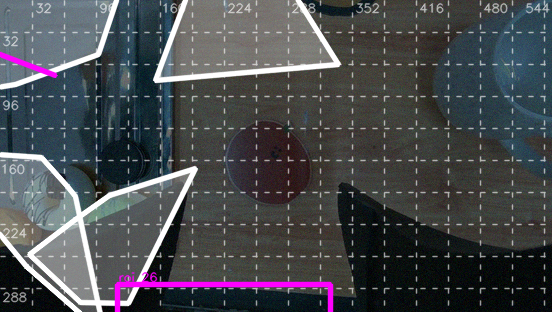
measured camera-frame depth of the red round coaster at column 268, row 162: 28.0 centimeters.
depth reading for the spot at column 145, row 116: 29.0 centimeters.
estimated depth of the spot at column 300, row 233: 28.1 centimeters.
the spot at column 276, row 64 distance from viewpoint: 27.4 centimeters.
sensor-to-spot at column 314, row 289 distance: 28.3 centimeters.
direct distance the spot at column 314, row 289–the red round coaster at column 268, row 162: 13.7 centimeters.
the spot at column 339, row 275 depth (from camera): 27.9 centimeters.
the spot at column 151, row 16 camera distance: 28.3 centimeters.
